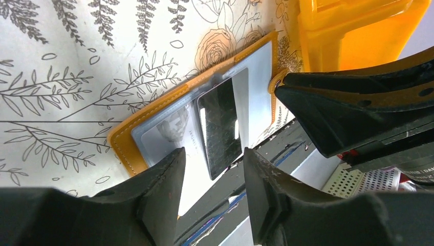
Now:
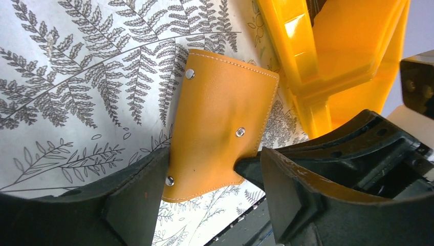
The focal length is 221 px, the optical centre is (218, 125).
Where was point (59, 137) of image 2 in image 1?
out of view
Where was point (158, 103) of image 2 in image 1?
[136, 19]
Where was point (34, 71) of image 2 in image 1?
out of view
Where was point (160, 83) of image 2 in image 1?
out of view
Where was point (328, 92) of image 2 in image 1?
[348, 26]
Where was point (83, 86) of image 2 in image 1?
out of view
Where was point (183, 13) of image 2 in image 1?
out of view
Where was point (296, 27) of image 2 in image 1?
out of view
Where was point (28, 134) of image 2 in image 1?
out of view
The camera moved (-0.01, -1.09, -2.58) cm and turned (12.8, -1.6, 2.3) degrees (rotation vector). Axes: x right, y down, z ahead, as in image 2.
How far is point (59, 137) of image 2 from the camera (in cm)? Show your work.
In image 1: out of view, so can't triangulate
Depth by eye ≈ 10.7 cm
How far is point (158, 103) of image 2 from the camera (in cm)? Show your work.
In image 1: (136, 19)
Lens distortion: small
Corrected for the turn = (136, 19) rotated by (-12.8, 1.6, -2.3) degrees = (146, 78)
Disparity in y = 78 - 103 = -25 px
Pixels from centre = 78 - 125 = -47 px
Depth = (focal length * move down - pixels from centre * move ahead) / disparity = (221 * (-1.09) - (-47) * (-2.58)) / (-25) = (-240.89 - 121.26) / (-25) = -362.15 / (-25) = 14.5 cm
